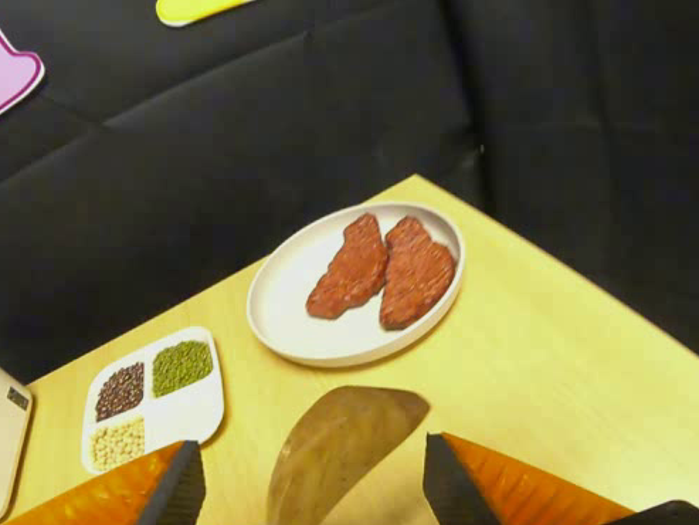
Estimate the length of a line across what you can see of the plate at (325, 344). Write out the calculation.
Physical size ≈ 20.5 cm
Edge pixels: (248, 321), (463, 250)
Size in the image = √((463 − 248)² + (321 − 250)²) = 226 px
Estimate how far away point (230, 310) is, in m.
0.476
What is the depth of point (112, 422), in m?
0.373
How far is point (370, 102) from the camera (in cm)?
67.5
